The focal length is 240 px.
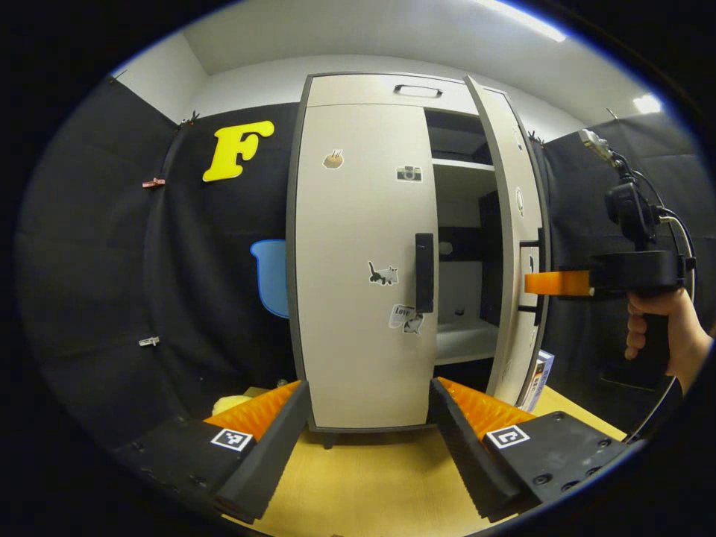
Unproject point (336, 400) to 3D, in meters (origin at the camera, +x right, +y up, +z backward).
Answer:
(-0.048, -0.321, -0.438)

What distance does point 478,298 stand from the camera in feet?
2.338

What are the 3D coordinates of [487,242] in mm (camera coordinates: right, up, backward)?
(396, 92, -654)

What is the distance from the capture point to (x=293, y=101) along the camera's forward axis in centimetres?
79.6

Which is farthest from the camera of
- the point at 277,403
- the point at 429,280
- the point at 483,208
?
the point at 483,208

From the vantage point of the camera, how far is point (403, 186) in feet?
1.315

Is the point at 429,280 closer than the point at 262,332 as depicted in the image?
Yes

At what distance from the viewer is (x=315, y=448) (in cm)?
50.1

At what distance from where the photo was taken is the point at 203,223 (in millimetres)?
764

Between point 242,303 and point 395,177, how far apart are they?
0.709 m

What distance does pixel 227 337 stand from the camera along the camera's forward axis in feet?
2.621

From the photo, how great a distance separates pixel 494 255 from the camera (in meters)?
0.616

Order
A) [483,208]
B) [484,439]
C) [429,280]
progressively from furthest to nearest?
[483,208], [429,280], [484,439]

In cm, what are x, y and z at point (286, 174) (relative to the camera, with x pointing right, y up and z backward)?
(-25.5, 38.1, -76.3)

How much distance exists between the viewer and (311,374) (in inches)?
17.00

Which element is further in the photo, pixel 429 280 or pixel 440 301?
pixel 440 301

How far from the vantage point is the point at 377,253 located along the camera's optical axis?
0.408 meters

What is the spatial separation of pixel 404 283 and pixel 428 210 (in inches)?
6.09

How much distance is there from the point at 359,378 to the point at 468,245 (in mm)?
553

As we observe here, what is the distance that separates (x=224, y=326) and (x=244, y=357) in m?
0.161

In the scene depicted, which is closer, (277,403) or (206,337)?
(277,403)

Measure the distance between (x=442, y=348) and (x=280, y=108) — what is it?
3.713 feet

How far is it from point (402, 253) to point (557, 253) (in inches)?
34.43
